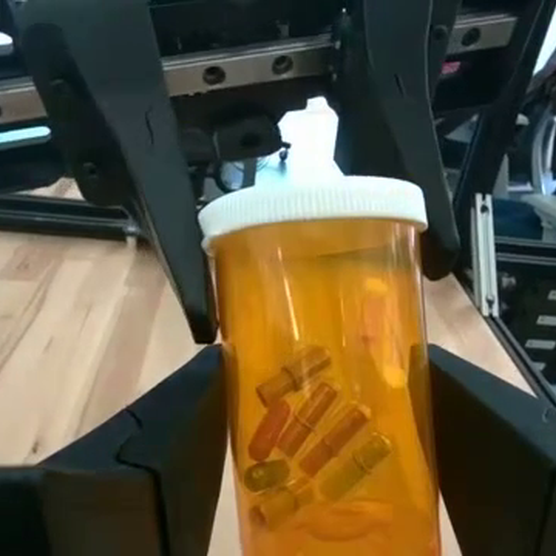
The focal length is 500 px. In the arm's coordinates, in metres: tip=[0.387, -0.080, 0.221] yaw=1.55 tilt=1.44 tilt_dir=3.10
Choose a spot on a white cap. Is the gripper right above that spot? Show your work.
White cap: pixel (352, 195)
Where the gripper would land: (319, 369)
Gap right in the picture ≈ -0.003 m
Gap up in the picture ≈ -0.005 m (measured parallel to the ground, though from here the point appears above the landing spot)
Picture right, in the arm's axes = (cos(yaw), sin(yaw)) = (cos(1.55), sin(1.55)) = (0.021, 1.000)
Picture up, in the arm's axes = (-sin(yaw), cos(yaw)) = (-1.000, 0.021)
Move = gap right · picture right + gap up · picture up = -0.003 · (0.021, 1.000) + (-0.005) · (-1.000, 0.021) = (0.005, -0.003) m
Goal = tip + move = (0.387, -0.080) + (0.005, -0.003) = (0.392, -0.083) m
Distance to move = √(0.005² + (-0.003)²) = 0.006 m
Lined up (within 0.02 m)? 0.006 < 0.02, so yes
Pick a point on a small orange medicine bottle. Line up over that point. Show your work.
Small orange medicine bottle: pixel (311, 246)
Where the gripper would land: (319, 369)
Gap right in the picture ≈ -0.009 m
Gap up in the picture ≈ -0.009 m (measured parallel to the ground, though from here the point appears above the landing spot)
Picture right, in the arm's axes = (cos(yaw), sin(yaw)) = (cos(1.55), sin(1.55)) = (0.021, 1.000)
Picture up, in the arm's axes = (-sin(yaw), cos(yaw)) = (-1.000, 0.021)
Move = gap right · picture right + gap up · picture up = -0.009 · (0.021, 1.000) + (-0.009) · (-1.000, 0.021) = (0.009, -0.009) m
Goal = tip + move = (0.387, -0.080) + (0.009, -0.009) = (0.396, -0.089) m
Distance to move = √(0.009² + (-0.009)²) = 0.013 m
Lined up to begin with (within 0.02 m)? 0.013 < 0.02, so yes
